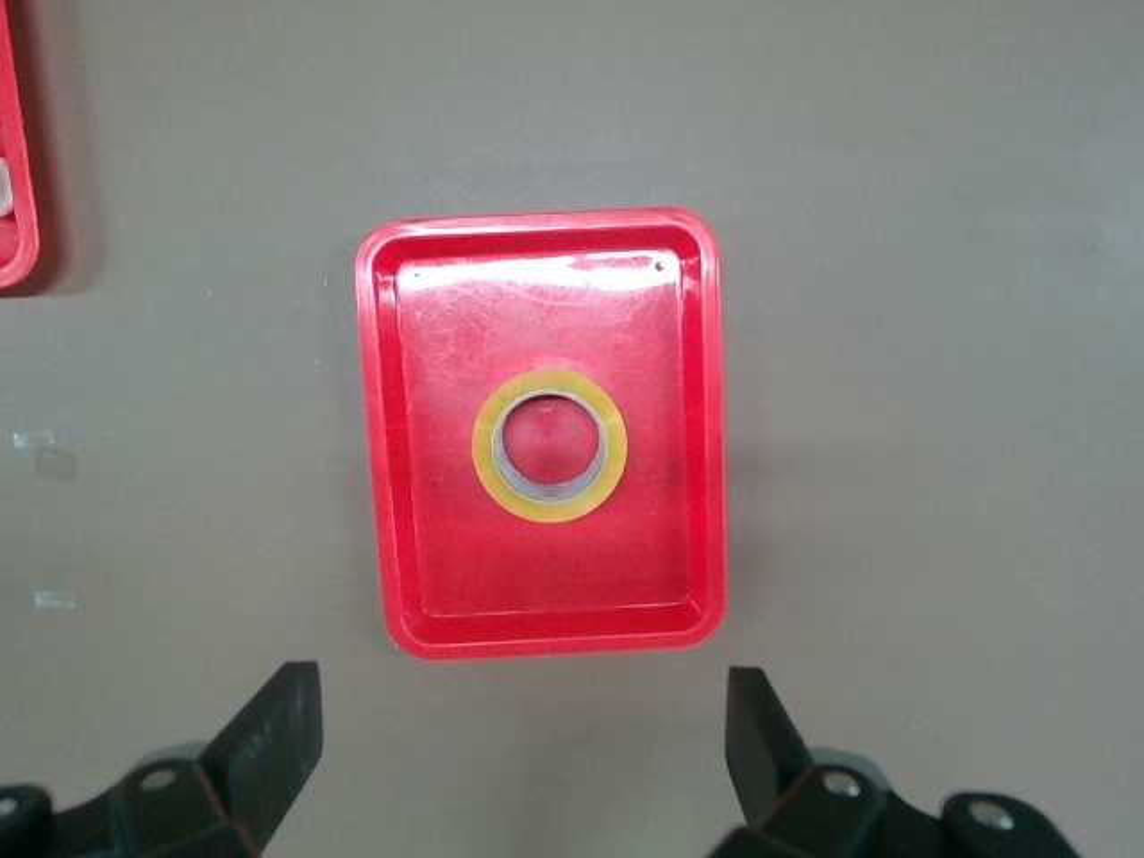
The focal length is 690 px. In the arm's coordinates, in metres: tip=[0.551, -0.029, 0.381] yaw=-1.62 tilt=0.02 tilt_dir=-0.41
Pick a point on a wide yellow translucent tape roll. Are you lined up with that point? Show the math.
Wide yellow translucent tape roll: at (538, 501)
Spot straight below the gripper: (554, 459)
Gap right in the picture ≈ -0.011 m
Gap up in the picture ≈ -0.024 m
Picture right, in the arm's axes = (cos(yaw), sin(yaw)) = (cos(-1.62), sin(-1.62)) = (-0.049, -0.999)
Picture up, in the arm's axes = (-sin(yaw), cos(yaw)) = (0.999, -0.049)
Move = gap right × picture right + gap up × picture up = -0.011 × (-0.049, -0.999) + (-0.024) × (0.999, -0.049) = (-0.023, 0.012) m
Target = tip + move = (0.551, -0.029) + (-0.023, 0.012) = (0.528, -0.017) m
Length of the move = √((-0.023)² + 0.012²) = 0.026 m
Lined up (within 0.02 m)? 0.026 ≥ 0.02, so no
